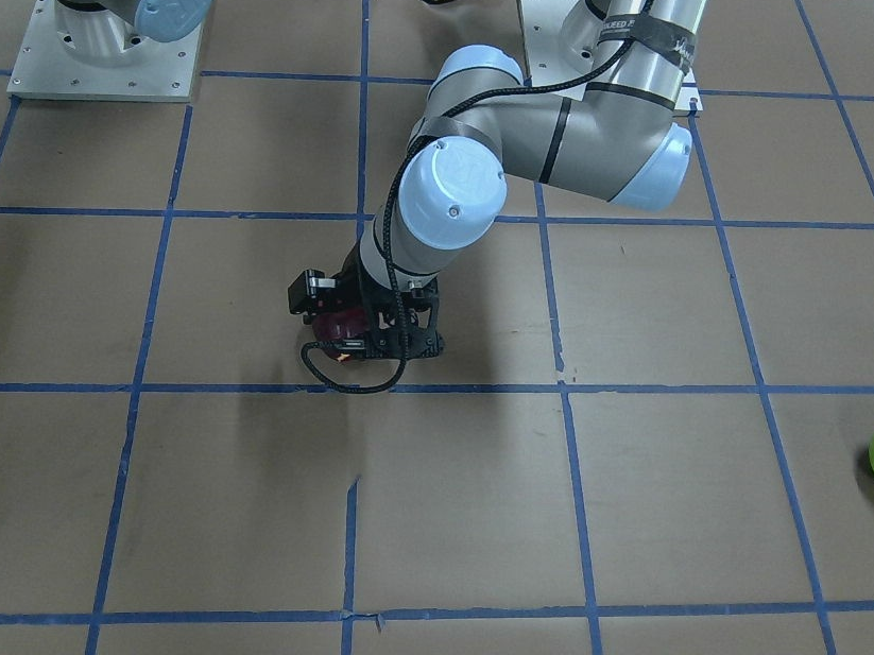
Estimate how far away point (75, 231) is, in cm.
94.2
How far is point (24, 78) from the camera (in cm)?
104.3
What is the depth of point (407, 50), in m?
1.128
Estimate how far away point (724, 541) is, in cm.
78.7
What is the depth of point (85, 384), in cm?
83.8
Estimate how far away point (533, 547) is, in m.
0.774
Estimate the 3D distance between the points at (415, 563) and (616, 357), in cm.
33.8
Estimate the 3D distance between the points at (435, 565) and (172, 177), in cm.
59.7
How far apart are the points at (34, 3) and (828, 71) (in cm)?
122.9
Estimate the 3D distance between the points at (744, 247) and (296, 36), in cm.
71.8
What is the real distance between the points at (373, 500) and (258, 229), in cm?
37.5
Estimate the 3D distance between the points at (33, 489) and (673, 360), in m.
0.732
